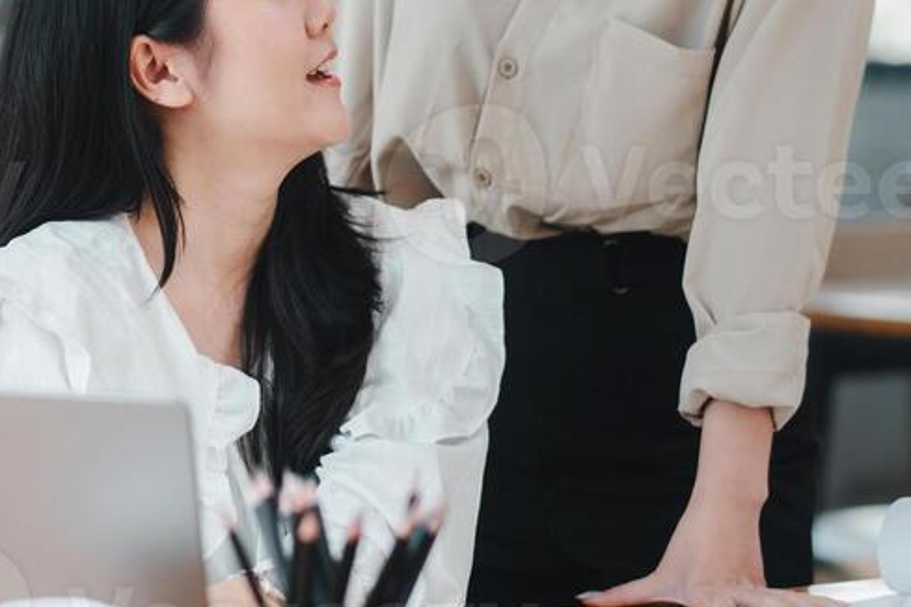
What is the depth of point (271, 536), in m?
2.40
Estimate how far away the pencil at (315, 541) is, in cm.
234.4
